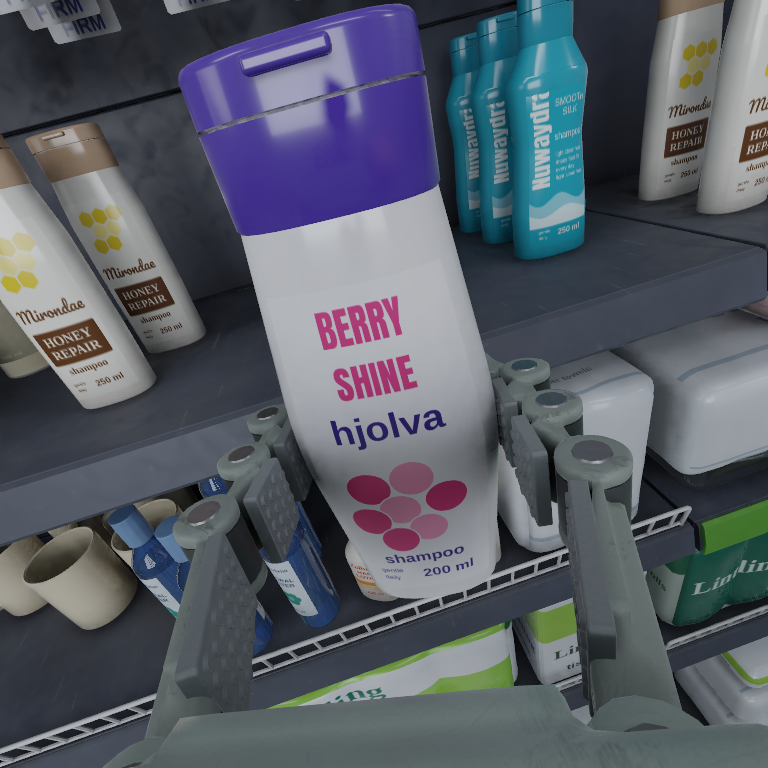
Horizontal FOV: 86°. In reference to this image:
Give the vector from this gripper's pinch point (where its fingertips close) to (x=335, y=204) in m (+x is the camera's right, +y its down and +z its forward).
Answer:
(-0.015, -0.045, -0.066)

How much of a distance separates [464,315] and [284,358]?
46mm

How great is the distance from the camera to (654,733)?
0.035 metres

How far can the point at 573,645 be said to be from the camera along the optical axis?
57.5 centimetres

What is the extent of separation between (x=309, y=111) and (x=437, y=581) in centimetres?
14.7

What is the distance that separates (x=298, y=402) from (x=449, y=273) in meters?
0.051

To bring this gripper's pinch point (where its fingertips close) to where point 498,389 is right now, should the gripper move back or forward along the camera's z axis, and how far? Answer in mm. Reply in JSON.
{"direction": "back", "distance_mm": 27}

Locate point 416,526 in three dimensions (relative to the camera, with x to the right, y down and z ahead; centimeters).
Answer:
(1.0, 4.5, 13.2)

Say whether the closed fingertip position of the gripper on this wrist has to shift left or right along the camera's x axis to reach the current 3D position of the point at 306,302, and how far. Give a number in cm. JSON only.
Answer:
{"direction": "left", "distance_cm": 2.3}

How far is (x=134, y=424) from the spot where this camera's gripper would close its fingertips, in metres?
0.233

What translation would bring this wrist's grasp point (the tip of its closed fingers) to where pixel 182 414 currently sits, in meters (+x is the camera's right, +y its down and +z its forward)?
(-0.146, 0.013, 0.140)

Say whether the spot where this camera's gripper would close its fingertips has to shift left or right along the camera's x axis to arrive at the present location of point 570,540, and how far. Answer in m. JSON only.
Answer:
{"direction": "right", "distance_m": 0.030}

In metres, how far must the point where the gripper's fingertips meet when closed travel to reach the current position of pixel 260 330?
0.277

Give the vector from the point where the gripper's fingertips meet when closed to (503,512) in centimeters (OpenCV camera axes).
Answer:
(13.5, 14.2, 33.7)

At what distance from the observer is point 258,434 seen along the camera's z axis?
137 mm

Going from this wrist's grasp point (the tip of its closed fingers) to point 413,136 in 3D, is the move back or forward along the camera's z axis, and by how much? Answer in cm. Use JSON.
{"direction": "back", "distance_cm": 6.8}

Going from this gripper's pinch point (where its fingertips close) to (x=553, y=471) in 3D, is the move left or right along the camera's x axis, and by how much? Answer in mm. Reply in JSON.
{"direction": "right", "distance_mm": 36}

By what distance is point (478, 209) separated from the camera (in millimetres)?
484

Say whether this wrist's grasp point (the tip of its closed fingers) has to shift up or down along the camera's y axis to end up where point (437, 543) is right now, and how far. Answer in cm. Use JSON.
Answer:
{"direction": "down", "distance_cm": 4.4}

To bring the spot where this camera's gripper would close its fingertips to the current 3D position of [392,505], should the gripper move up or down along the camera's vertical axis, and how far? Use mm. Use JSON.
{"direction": "down", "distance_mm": 28}
